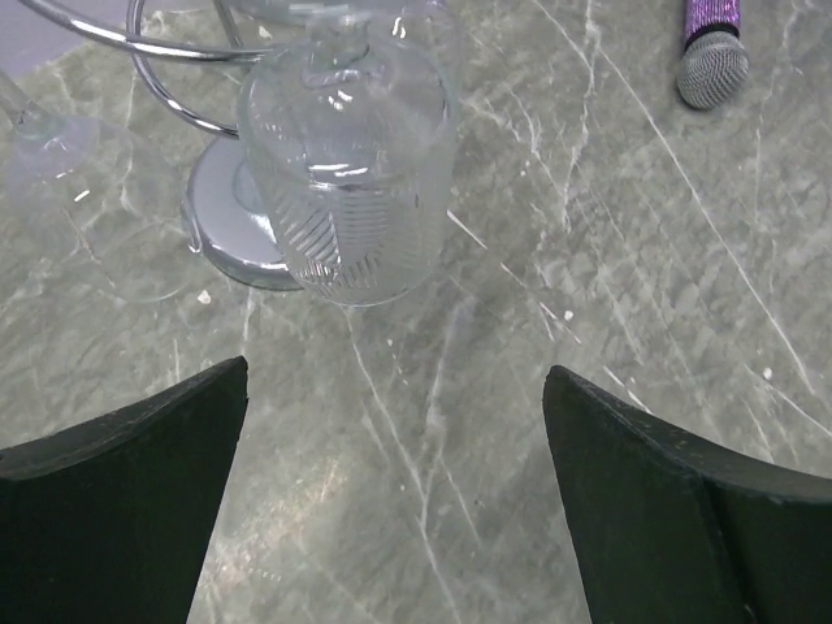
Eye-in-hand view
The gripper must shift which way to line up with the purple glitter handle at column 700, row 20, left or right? right
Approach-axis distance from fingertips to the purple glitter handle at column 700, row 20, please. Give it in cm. 37.6
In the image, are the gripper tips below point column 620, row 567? no
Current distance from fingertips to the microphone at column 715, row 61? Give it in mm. 400
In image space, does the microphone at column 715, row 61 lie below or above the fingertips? above
